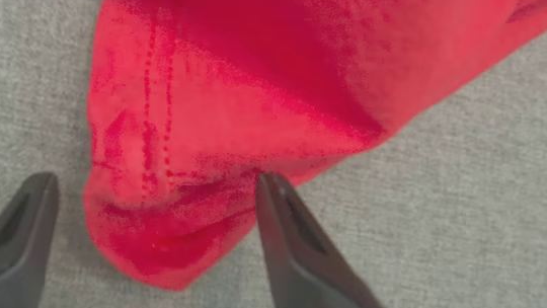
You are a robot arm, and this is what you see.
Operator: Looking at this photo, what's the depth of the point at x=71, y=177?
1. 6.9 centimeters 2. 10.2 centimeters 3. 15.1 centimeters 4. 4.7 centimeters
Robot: 2
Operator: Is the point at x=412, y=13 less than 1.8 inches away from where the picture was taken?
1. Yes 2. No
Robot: 2
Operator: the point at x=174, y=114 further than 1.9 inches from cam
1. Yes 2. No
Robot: 1
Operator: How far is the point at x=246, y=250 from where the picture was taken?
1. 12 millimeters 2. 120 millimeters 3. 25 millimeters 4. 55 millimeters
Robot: 2
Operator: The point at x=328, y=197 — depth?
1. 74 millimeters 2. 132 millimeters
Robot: 2
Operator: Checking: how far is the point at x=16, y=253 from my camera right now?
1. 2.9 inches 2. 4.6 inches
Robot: 1
